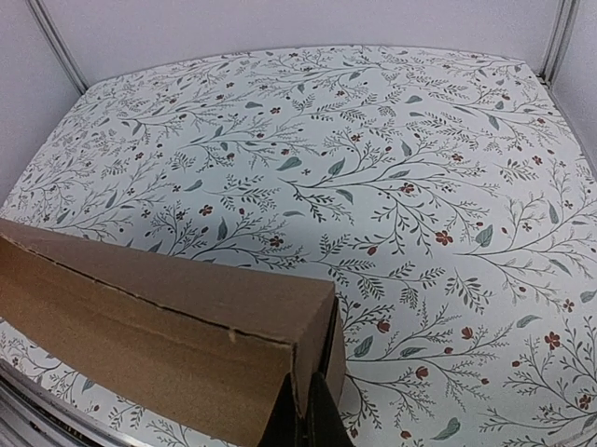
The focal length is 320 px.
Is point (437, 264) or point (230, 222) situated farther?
point (230, 222)

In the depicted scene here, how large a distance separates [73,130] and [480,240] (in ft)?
2.65

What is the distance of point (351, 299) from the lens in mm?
293

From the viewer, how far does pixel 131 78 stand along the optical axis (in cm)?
67.2

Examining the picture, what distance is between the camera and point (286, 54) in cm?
58.7

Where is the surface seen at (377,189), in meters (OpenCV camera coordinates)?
(0.090, -0.037, 0.362)

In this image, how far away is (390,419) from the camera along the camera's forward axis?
0.740 feet

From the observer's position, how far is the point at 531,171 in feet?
1.12

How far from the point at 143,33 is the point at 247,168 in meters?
0.52

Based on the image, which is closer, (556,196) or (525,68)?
(556,196)

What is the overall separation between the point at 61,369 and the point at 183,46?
26.90 inches

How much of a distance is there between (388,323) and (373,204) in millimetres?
136

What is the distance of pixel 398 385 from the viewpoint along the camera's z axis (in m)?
0.24

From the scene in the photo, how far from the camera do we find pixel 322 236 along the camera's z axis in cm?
33.8

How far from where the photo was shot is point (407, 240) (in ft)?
1.05

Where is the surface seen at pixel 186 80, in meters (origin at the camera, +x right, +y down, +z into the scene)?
(-0.239, -0.297, 0.596)

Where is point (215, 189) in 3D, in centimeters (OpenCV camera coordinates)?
(-10.9, -4.1, 40.0)

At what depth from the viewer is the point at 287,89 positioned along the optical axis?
1.661 feet

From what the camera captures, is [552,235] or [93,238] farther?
[93,238]

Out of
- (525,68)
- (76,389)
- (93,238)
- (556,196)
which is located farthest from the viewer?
(525,68)

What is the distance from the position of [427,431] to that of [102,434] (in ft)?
1.05

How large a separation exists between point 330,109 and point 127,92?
0.50 meters

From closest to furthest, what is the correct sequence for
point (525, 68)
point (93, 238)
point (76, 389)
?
1. point (76, 389)
2. point (93, 238)
3. point (525, 68)
